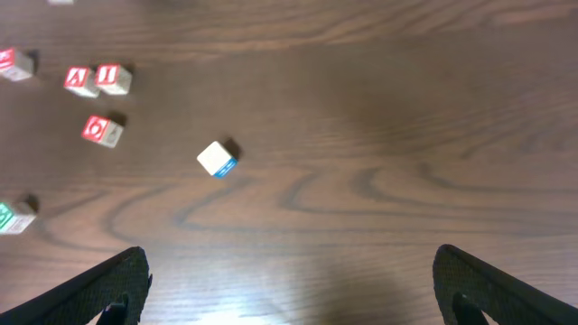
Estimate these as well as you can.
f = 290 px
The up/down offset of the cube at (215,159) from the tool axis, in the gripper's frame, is 0.073 m down.
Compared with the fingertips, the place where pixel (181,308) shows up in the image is lower.
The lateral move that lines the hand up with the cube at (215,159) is 0.087 m left.
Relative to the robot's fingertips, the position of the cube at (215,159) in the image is higher.
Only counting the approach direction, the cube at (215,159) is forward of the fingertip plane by 0.248 m.
